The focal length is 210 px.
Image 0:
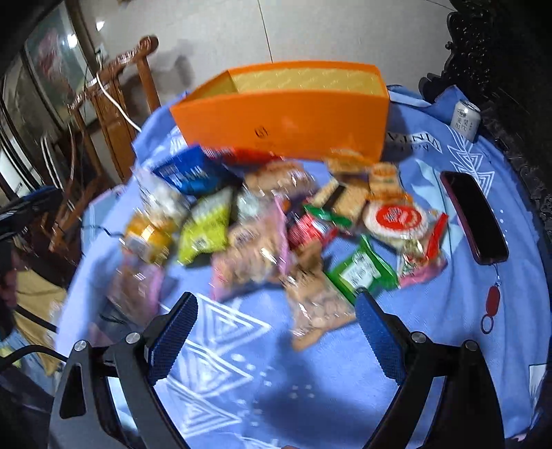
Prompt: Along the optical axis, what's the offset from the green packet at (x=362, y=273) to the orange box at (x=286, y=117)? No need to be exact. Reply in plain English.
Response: I'd say 8 cm.

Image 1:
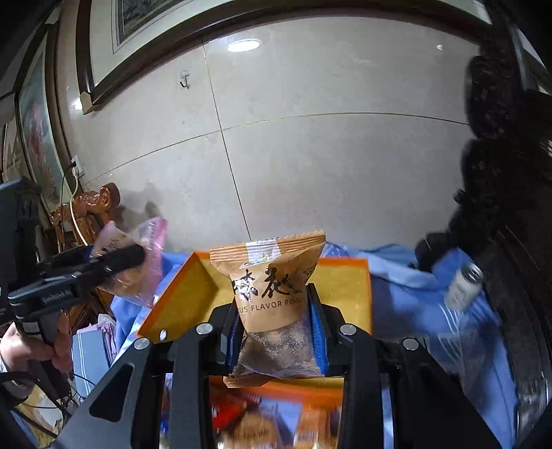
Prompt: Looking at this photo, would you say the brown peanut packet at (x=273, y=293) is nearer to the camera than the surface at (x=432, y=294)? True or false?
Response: True.

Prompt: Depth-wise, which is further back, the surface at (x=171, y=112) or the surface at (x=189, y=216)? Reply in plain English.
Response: The surface at (x=189, y=216) is more distant.

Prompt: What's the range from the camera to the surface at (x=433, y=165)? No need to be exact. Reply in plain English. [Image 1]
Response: Its depth is about 32 cm.

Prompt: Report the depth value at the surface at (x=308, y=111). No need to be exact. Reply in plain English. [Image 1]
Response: Estimated at 33 cm.

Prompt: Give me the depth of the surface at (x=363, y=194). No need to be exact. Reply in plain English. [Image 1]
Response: 39 cm.

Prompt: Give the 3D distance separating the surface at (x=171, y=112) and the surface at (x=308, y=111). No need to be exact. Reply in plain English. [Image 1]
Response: I'd say 29 cm.

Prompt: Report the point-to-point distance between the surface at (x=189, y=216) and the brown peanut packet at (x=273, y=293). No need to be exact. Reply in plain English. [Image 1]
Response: Best guess: 50 cm.

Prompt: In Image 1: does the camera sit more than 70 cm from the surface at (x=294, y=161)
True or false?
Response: False.

